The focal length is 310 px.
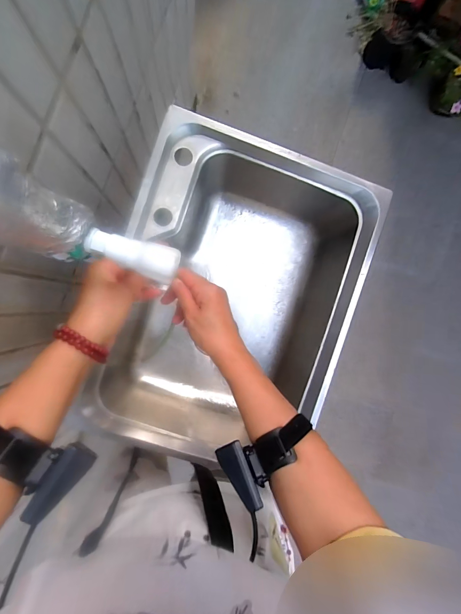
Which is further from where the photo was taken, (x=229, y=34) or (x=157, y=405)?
(x=229, y=34)

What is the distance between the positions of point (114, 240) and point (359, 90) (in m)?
1.52

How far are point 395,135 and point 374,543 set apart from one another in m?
1.83

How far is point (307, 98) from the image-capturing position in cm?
132.1

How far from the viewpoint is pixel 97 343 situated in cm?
32.0

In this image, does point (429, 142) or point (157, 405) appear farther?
point (429, 142)

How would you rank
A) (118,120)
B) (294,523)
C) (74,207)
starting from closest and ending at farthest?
(74,207), (294,523), (118,120)

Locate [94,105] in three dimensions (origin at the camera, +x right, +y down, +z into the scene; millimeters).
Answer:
(-232, -345, 534)

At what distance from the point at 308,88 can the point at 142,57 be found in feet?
3.03

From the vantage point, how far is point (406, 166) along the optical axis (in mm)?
1355

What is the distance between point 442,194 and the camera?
1.35 meters

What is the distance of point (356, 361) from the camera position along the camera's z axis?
54.27 inches

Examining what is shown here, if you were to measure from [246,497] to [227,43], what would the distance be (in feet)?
5.16

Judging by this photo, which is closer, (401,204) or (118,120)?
(118,120)

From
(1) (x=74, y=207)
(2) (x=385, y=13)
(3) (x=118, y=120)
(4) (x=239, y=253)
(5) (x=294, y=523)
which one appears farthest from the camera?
(2) (x=385, y=13)

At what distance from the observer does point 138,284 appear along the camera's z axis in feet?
1.20

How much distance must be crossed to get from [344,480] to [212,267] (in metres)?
0.54

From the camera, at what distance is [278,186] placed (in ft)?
2.37

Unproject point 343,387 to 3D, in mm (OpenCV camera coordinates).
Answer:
(517, 366, 1428)

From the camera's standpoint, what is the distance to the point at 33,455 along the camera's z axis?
28.2 cm

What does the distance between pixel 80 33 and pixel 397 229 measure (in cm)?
135.8

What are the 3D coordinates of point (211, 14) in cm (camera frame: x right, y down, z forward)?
(-7.7, -115.5, 123.5)

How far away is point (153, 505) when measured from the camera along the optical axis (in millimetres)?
418
